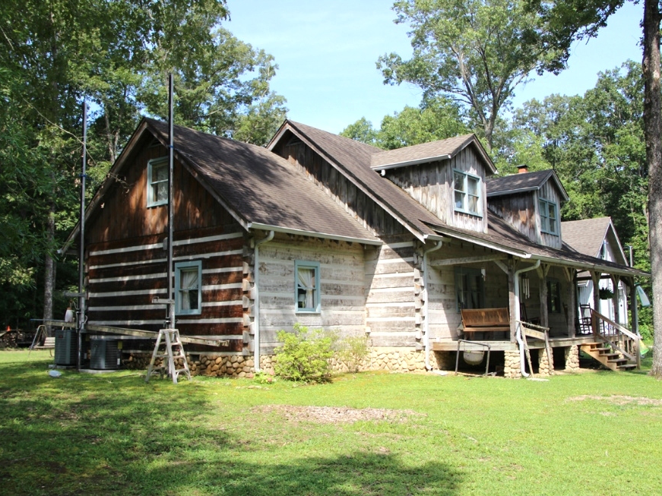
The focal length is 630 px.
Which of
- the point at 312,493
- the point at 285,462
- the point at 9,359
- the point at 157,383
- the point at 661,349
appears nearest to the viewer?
the point at 312,493

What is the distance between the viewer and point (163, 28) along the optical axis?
1672cm

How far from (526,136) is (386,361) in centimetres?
3950

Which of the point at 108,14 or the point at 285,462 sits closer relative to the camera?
the point at 285,462

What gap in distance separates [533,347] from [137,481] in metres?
13.9

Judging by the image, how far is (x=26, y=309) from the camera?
39.2 metres

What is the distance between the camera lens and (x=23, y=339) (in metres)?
30.8

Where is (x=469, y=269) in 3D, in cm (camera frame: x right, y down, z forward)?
(464, 71, 2097)

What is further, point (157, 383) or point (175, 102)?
point (175, 102)

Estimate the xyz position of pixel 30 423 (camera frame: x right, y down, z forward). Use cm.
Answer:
(-428, 250, 903)

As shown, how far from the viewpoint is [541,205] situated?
25.2 m

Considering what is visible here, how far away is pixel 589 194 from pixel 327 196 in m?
36.1

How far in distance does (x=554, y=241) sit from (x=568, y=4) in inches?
399

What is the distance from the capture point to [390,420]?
9858 millimetres

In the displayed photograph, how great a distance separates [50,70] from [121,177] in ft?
17.3

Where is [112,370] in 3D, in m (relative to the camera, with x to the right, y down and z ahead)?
(-5.86, 3.27, 16.92)

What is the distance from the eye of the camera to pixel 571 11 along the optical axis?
18672mm

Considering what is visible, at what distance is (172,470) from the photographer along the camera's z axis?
6.75m

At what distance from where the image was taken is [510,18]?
133 ft

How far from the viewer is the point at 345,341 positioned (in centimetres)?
1832

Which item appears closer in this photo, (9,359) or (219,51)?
(9,359)

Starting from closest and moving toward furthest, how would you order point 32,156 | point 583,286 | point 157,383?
point 32,156 < point 157,383 < point 583,286

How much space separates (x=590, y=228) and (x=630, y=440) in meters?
31.6
